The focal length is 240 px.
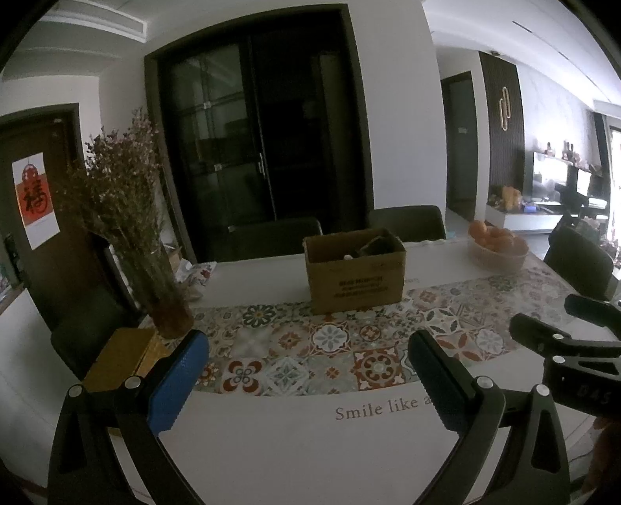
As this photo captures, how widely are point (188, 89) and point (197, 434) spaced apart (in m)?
2.052

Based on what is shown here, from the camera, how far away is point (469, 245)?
75.3 centimetres

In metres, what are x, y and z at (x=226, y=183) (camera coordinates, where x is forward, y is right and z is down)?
(1.738, -0.646, -0.538)

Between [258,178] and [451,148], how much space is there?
2.994m

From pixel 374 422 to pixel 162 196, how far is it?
1986 millimetres

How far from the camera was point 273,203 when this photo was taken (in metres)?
1.807

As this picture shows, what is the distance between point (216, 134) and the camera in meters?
1.562

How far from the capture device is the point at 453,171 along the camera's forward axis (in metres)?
3.088

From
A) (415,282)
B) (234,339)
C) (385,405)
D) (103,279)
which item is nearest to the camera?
(385,405)

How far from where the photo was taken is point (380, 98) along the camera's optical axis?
1.335m

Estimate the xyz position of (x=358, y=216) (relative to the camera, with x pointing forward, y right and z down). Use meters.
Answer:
(1.882, 0.377, -0.288)

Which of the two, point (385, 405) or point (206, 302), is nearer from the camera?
point (385, 405)

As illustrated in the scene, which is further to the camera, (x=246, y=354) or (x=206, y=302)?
(x=206, y=302)

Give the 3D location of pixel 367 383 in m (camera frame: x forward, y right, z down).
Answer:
(0.400, 0.108, 0.247)

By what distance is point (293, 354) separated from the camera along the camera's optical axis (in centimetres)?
49.5

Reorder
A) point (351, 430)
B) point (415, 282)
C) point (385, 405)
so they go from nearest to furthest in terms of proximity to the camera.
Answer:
point (351, 430), point (385, 405), point (415, 282)

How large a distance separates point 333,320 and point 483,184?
297.9 cm

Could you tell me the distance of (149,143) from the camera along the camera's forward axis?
43.0 centimetres

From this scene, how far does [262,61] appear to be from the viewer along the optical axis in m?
1.329

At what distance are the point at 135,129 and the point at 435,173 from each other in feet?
5.902

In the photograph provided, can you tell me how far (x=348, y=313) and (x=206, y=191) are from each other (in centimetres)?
162.0

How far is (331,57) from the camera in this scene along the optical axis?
1346 mm

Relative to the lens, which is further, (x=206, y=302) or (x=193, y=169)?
(x=193, y=169)
